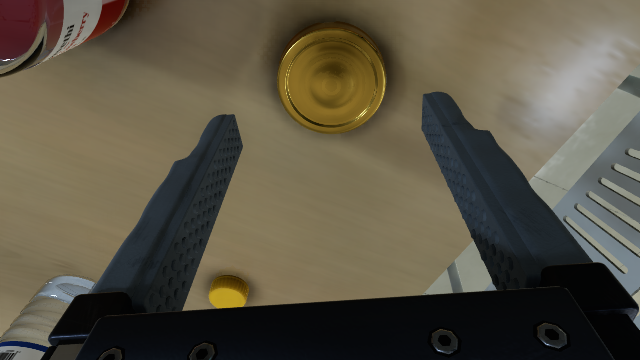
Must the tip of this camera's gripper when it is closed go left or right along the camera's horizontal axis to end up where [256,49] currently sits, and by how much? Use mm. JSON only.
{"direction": "left", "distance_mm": 39}

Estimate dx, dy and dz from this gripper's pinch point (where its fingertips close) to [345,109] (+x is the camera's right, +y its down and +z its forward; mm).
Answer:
(10, -14, 44)

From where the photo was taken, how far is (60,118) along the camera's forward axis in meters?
0.232

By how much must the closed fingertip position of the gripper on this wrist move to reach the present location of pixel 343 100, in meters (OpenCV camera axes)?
(0.009, -0.018, 0.041)

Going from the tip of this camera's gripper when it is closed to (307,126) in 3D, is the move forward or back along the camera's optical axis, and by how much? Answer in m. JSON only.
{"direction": "forward", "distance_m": 0.049}

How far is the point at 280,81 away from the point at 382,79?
0.179ft

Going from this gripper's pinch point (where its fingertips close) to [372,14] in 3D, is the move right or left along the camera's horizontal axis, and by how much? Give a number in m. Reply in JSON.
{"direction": "right", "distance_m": 0.023}

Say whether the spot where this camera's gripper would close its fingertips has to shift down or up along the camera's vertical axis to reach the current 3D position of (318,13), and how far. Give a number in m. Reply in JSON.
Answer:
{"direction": "up", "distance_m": 0.060}

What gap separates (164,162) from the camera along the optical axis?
0.814 ft

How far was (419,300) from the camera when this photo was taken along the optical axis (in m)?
0.062

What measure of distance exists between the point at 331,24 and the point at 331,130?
0.057 metres

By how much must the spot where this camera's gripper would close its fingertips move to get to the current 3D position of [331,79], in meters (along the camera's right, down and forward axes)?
(0.002, -0.028, 0.034)

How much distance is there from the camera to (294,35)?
20.1 centimetres

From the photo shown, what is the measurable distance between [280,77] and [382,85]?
55 millimetres

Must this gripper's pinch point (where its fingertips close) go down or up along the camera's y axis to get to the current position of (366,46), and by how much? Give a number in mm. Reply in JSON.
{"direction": "up", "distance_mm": 42}

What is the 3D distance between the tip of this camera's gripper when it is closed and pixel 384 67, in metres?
0.054

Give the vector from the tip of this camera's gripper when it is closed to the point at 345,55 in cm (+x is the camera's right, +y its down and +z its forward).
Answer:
(0.9, -3.8, 2.7)

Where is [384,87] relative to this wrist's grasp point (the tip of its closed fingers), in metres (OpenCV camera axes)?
(0.031, -0.024, 0.036)

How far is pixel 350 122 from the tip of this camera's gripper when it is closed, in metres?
0.050

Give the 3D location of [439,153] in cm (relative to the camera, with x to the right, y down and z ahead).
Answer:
(4.4, -1.0, 13.9)
